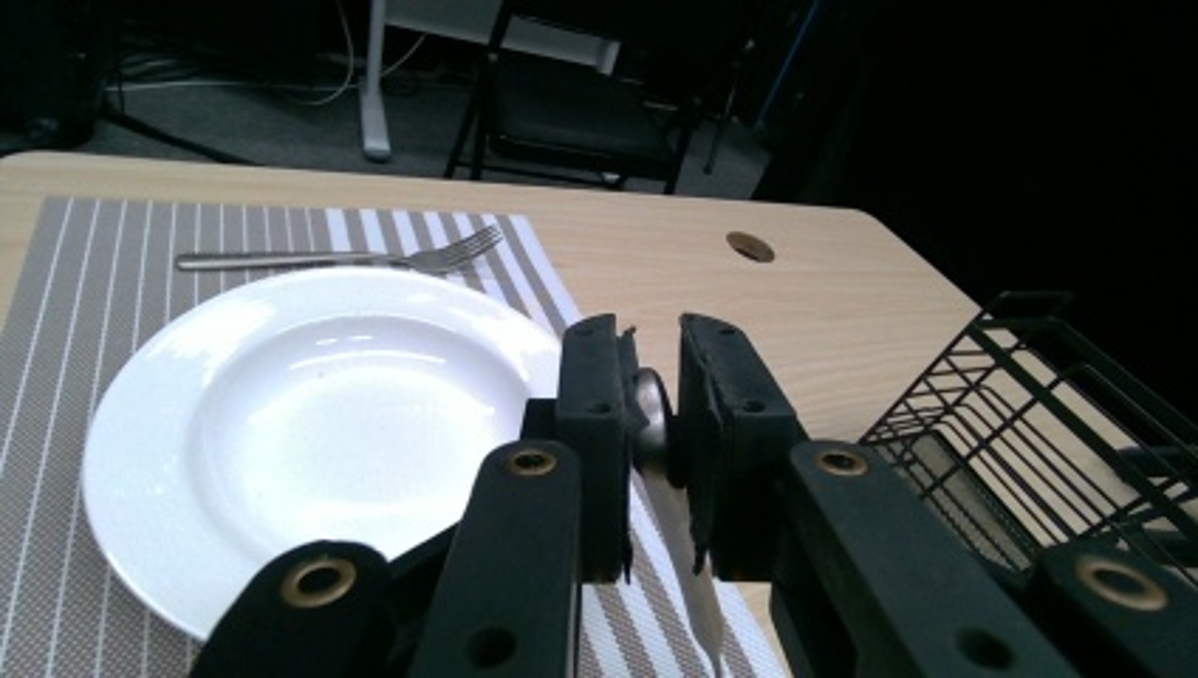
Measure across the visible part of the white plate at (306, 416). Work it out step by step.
Physical size ≈ 20.7 cm
Opposite edges: (88, 518), (538, 327)
Size in pixels = √((538 - 88)² + (518 - 327)²) = 489 px
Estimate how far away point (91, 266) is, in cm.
33.0
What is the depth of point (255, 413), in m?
0.28
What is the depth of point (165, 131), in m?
1.53
